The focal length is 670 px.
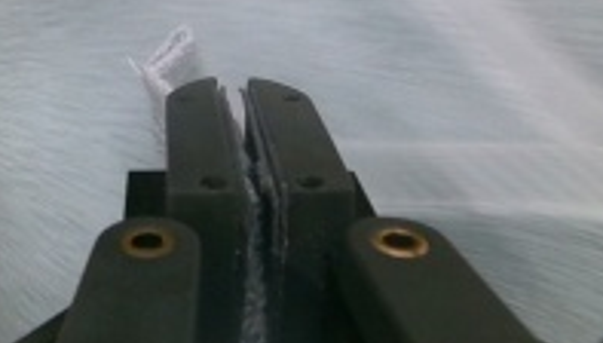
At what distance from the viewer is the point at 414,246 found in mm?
74

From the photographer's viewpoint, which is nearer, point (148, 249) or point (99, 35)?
point (148, 249)

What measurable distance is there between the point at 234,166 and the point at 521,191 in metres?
0.07

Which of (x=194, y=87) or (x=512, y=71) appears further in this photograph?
(x=512, y=71)

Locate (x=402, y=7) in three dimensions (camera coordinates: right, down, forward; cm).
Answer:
(2.4, -4.1, 16.9)

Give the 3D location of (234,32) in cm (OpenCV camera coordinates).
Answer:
(-1.8, -3.7, 17.7)

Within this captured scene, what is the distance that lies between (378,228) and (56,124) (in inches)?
4.88

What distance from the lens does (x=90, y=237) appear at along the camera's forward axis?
14.9 cm

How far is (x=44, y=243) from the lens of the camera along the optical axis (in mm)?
150

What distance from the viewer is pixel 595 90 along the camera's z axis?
160mm

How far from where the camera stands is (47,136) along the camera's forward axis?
17.1 cm

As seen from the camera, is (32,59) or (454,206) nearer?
(454,206)

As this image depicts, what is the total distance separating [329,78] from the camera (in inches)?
6.46

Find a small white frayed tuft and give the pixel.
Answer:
(166, 56)

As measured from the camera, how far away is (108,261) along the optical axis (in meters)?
0.07

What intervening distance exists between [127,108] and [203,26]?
3.2cm

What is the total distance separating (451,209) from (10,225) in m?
0.10

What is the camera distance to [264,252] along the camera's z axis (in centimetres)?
8.8
